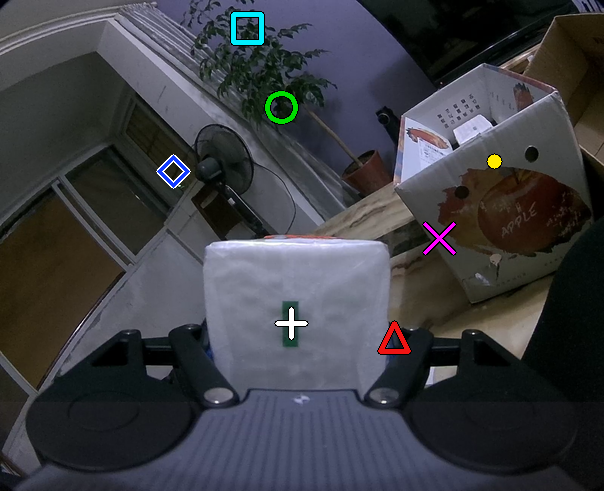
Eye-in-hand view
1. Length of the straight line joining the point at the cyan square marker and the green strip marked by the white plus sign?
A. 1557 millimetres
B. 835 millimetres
A. 1557 millimetres
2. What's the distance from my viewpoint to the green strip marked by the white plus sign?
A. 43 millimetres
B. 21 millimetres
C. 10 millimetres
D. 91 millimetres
D. 91 millimetres
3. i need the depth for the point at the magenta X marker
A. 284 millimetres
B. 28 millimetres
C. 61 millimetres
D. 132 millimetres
A. 284 millimetres
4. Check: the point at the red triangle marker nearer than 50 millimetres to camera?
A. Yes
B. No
B. No
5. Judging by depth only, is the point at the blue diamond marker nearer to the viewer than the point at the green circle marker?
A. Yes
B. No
B. No
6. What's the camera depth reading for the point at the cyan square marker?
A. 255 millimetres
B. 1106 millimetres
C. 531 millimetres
B. 1106 millimetres
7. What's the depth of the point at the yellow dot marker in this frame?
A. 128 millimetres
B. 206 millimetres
B. 206 millimetres
